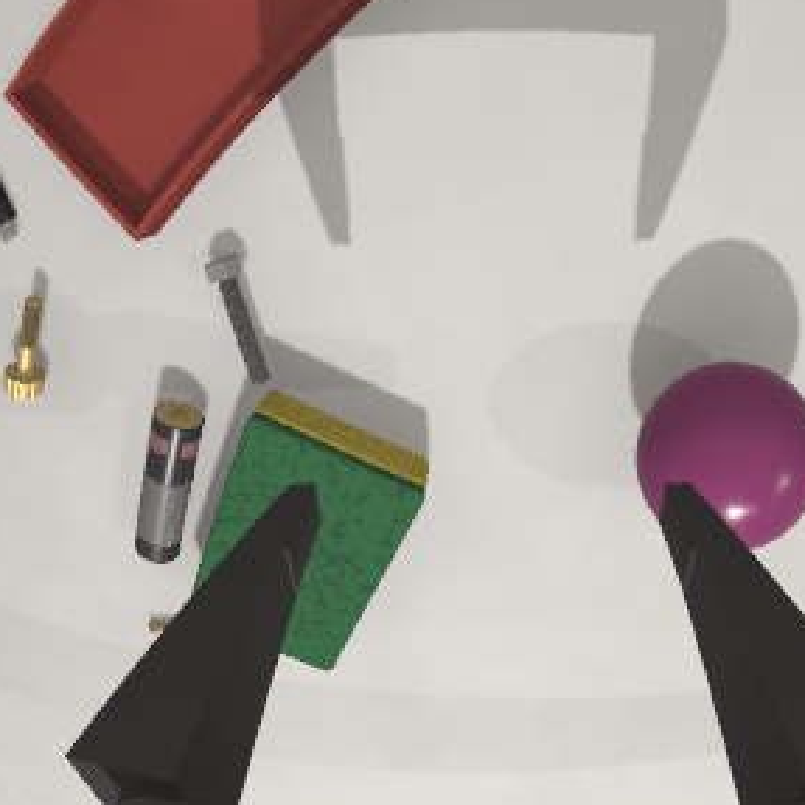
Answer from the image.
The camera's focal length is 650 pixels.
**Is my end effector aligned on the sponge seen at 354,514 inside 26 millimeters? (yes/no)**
No.

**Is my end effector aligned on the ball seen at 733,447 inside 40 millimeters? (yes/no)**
No.

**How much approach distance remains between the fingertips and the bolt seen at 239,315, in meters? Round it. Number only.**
0.07

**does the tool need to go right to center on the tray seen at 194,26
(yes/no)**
No.

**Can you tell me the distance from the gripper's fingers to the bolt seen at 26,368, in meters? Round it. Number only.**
0.20

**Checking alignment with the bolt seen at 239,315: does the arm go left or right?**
left

